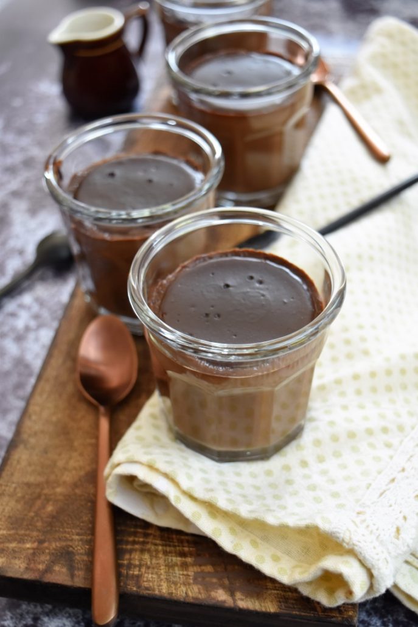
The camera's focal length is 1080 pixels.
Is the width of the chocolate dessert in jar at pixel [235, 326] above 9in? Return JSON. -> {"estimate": false}
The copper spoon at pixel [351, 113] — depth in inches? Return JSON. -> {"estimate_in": 22}
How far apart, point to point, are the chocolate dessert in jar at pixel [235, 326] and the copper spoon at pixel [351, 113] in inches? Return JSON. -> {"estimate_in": 9}
